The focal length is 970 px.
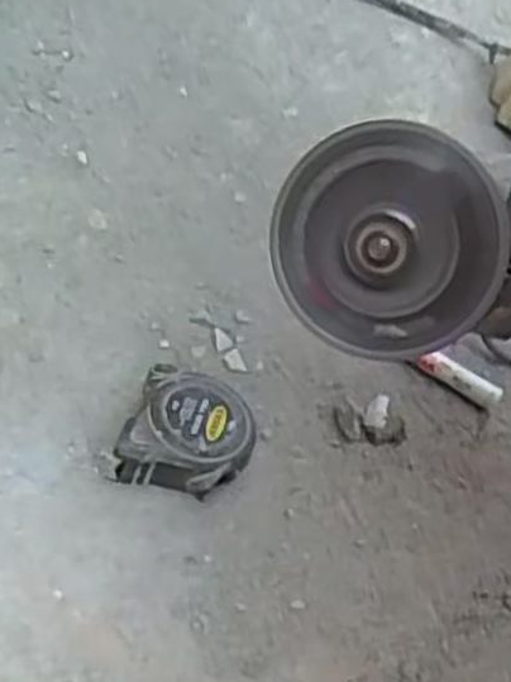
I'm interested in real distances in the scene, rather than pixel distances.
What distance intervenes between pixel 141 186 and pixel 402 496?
11.20 inches

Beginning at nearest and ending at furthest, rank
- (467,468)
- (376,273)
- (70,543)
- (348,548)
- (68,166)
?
(376,273)
(70,543)
(348,548)
(467,468)
(68,166)

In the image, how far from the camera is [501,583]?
1.915ft

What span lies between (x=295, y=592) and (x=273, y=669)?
47 millimetres

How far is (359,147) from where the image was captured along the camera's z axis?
1.297 feet

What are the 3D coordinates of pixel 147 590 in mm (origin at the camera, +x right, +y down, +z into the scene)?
(-58, 134, 513)

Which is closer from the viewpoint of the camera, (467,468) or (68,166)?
(467,468)

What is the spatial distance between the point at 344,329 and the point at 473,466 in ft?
0.831

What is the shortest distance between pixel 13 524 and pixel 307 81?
43.4 centimetres

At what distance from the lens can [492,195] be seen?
1.300ft

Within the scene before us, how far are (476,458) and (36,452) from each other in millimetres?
283

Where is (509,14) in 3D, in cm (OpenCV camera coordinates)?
(20.9, -26.8, 85.9)

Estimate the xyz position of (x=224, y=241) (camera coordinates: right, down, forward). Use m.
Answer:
(-0.022, -0.069, 0.691)

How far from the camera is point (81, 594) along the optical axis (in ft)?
1.637

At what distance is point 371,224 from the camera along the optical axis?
1.307 ft

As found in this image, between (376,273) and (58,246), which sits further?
(58,246)

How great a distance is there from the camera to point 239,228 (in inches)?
27.52

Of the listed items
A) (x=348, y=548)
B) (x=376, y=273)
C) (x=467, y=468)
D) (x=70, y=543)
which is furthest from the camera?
(x=467, y=468)

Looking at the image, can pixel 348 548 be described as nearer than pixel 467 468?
Yes

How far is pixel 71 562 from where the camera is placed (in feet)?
1.664

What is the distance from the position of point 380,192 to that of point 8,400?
0.265 metres

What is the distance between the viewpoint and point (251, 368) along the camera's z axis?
0.625 m

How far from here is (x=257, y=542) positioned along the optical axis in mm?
550
